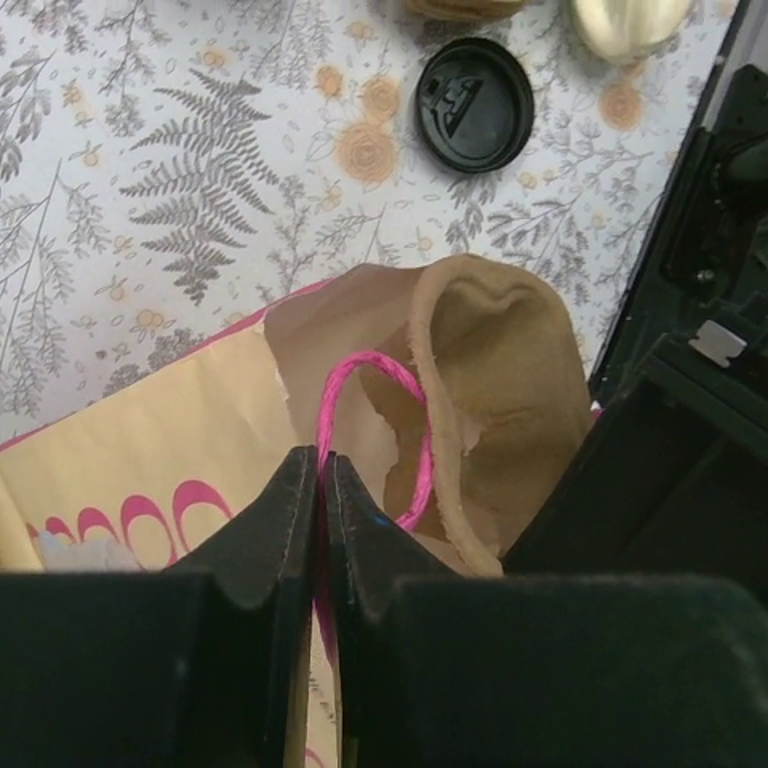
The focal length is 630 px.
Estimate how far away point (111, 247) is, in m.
0.41
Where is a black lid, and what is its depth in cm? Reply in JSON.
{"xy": [472, 100], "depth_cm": 45.5}
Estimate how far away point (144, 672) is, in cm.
3.0
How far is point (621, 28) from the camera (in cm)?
43.7
